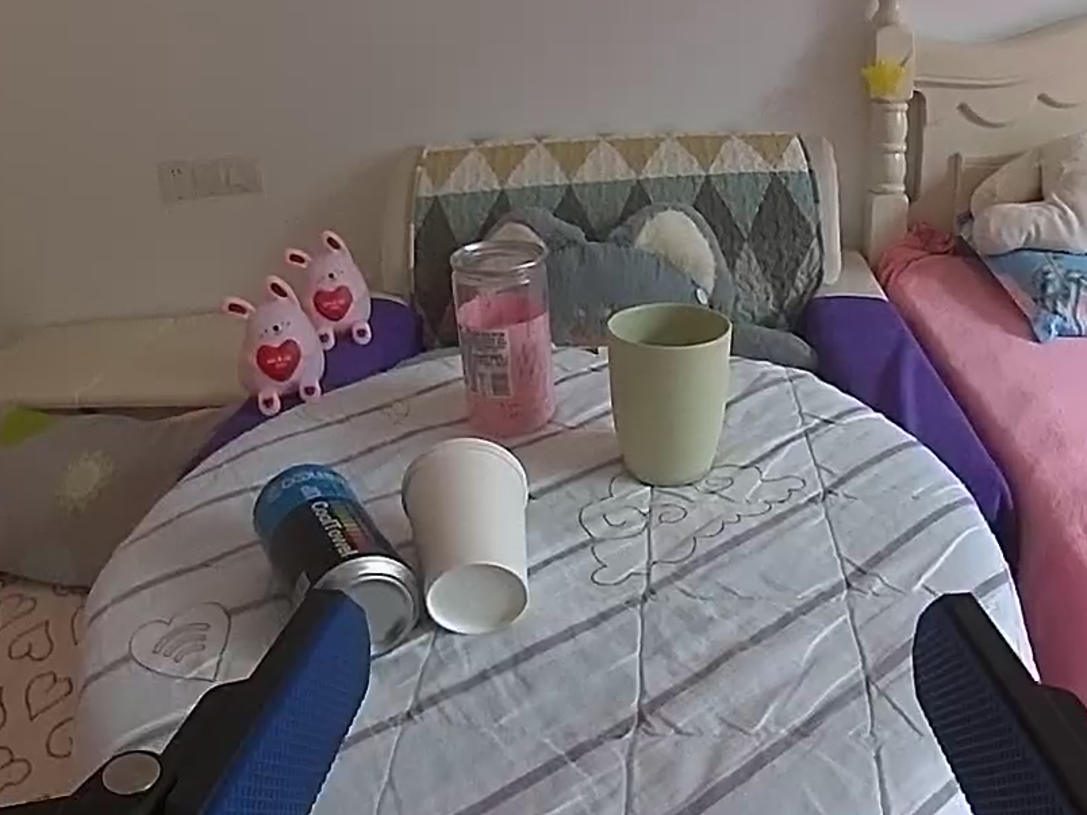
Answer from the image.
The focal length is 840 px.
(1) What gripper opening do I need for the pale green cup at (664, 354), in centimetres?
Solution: 7.3 cm
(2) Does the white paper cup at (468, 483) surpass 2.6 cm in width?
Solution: yes
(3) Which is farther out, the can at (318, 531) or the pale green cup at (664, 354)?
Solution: the pale green cup
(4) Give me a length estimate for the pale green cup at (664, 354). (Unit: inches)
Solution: 4.7 in
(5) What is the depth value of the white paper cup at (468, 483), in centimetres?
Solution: 45.1 cm
